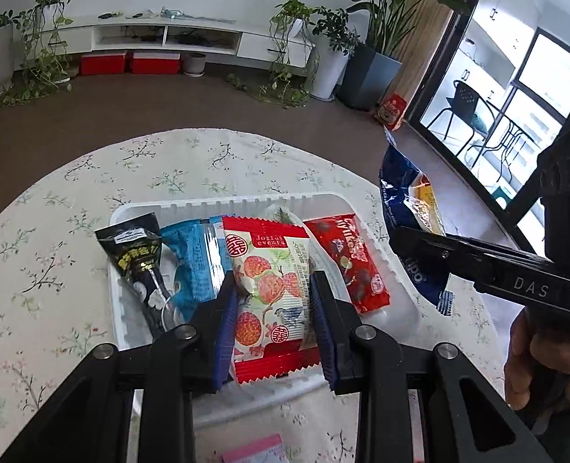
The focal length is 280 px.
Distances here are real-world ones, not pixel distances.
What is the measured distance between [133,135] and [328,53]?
146.8 centimetres

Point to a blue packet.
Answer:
[196,263]

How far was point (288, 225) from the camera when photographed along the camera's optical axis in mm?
134

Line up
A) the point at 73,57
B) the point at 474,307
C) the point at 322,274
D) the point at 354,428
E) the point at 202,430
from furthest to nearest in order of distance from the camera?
the point at 73,57 > the point at 474,307 > the point at 354,428 > the point at 202,430 > the point at 322,274

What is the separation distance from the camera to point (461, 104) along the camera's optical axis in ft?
6.85

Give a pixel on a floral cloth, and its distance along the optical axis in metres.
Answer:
[37,236], 0.211 metres

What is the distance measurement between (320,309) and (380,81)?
2.35 m

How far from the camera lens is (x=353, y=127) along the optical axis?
1853 mm

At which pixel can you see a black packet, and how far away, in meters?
[136, 256], 0.199 meters

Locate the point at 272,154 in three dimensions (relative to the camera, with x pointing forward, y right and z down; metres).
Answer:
(0.433, -0.020, -0.125)

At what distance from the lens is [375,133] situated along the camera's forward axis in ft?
6.35

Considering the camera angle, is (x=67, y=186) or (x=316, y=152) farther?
(x=316, y=152)

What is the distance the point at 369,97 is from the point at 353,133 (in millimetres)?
572

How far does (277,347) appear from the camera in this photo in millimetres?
103

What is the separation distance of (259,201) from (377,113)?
215.5 centimetres

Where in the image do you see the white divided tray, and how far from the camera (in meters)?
(234, 203), 0.300 meters

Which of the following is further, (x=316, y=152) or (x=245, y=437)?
(x=316, y=152)

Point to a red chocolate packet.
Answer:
(353, 265)

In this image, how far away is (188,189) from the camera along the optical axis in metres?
0.33

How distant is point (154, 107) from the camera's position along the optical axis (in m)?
1.27

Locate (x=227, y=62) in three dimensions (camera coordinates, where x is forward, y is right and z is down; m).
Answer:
(1.771, -0.432, -1.267)

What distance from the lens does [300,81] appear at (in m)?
1.90
